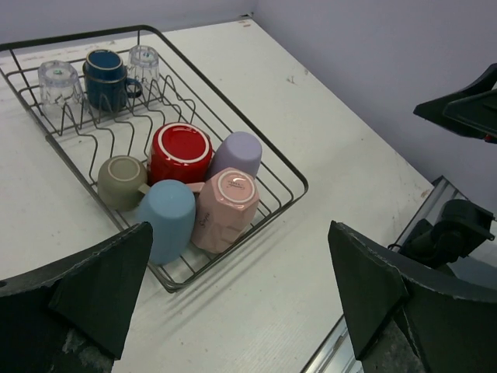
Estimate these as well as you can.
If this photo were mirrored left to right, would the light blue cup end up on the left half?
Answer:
no
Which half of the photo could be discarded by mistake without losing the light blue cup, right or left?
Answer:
right
